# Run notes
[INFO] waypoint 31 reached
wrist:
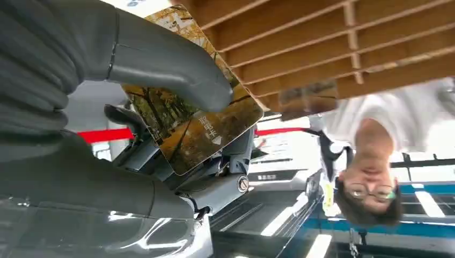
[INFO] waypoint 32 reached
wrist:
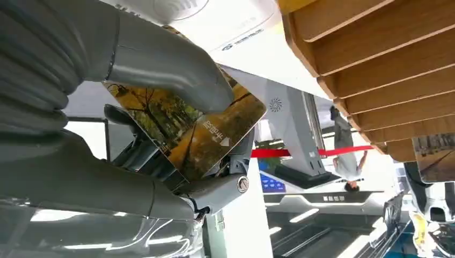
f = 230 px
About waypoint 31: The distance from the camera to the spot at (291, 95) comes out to 244 millimeters.
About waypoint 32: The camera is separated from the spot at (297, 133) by 1406 millimeters.
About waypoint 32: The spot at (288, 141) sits 1457 millimeters from the camera.
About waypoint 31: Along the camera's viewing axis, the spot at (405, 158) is 7038 millimeters out.
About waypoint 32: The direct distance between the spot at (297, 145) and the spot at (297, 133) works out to 78 millimeters.
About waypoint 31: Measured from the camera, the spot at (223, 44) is 211 millimeters away.
